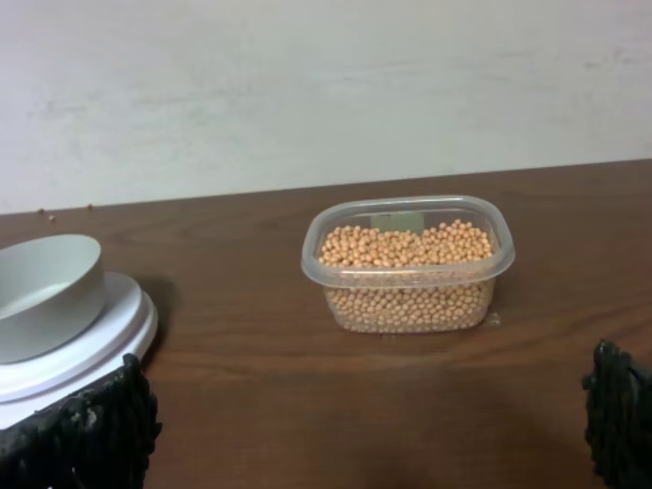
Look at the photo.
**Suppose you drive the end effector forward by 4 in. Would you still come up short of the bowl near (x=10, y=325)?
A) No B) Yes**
B)

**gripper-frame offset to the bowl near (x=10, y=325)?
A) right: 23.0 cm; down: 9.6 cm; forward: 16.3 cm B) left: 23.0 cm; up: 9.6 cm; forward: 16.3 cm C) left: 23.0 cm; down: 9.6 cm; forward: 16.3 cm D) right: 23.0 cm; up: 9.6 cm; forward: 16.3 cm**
C)

